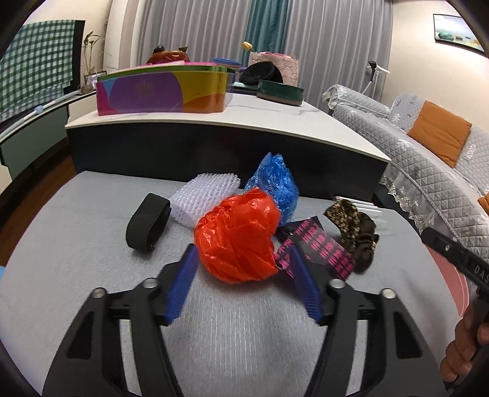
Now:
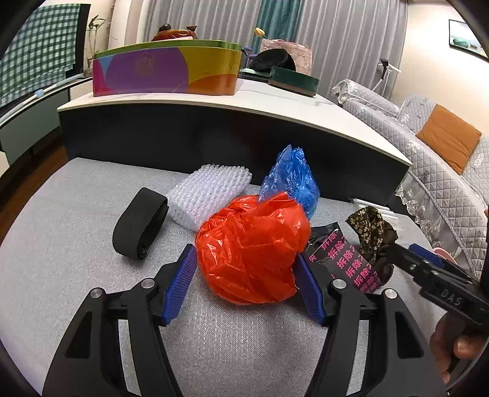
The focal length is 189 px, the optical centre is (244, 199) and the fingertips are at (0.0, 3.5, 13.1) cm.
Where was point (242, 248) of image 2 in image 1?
[228, 230]
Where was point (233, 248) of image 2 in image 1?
[223, 233]
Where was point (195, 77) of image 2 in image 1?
[188, 98]
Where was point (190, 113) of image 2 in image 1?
[185, 129]
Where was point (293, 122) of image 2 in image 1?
[274, 133]
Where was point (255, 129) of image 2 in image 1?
[242, 141]
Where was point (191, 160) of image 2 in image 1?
[188, 170]
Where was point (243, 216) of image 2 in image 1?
[229, 209]
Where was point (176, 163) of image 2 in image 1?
[175, 173]
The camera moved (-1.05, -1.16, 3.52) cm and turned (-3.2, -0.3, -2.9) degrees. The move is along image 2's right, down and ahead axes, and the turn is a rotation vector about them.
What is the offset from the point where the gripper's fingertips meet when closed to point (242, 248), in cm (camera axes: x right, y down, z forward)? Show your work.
Same point in image 1: (228, 230)
Lens distortion: small
Corrected for the turn = (228, 230) rotated by (3.2, 0.3, 2.9) degrees = (228, 218)
Parallax in y = 218 - 248 = -30 px
Pixels from centre = 218 - 199 = 19 px
Depth = (focal length * move down - pixels from centre * move ahead) / parallax = (189 * (-1.16) - 19 * 3.52) / (-30) = (-219.24 - 66.88) / (-30) = -286.12 / (-30) = 9.5 cm
Right of the camera = (x - centre x) * depth / focal length = (242 - 244) * 9.5 / 189 = -0.1 cm
Down from the camera = (y - centre y) * depth / focal length = (248 - 199) * 9.5 / 189 = 2.5 cm
Offset = (right, down, depth) - fingertips = (-0.1, 2.5, 9.5) - (0.0, 3.5, 13.1) = (-0.1, -1.0, -3.6) cm
If I closed now, would that point be between the fingertips? no
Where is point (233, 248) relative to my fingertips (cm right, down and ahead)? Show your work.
Same point in image 1: (223, 233)
Lens distortion: small
Corrected for the turn = (223, 233) rotated by (3.2, 0.3, 2.9) degrees = (223, 221)
Parallax in y = 221 - 248 = -27 px
Pixels from centre = 221 - 199 = 22 px
Depth = (focal length * move down - pixels from centre * move ahead) / parallax = (189 * (-1.16) - 22 * 3.52) / (-27) = (-219.24 - 77.44) / (-27) = -296.68 / (-27) = 11.0 cm
Right of the camera = (x - centre x) * depth / focal length = (233 - 244) * 11.0 / 189 = -0.6 cm
Down from the camera = (y - centre y) * depth / focal length = (248 - 199) * 11.0 / 189 = 2.9 cm
Offset = (right, down, depth) - fingertips = (-0.6, 2.9, 11.0) - (0.0, 3.5, 13.1) = (-0.6, -0.6, -2.1) cm
If I closed now, would that point be between the fingertips? maybe
